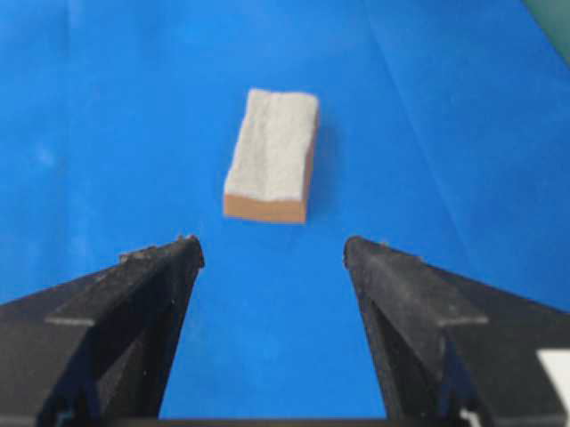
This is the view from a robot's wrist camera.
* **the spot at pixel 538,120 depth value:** 18.9 inches
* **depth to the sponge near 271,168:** 16.3 inches
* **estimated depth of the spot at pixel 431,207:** 16.9 inches
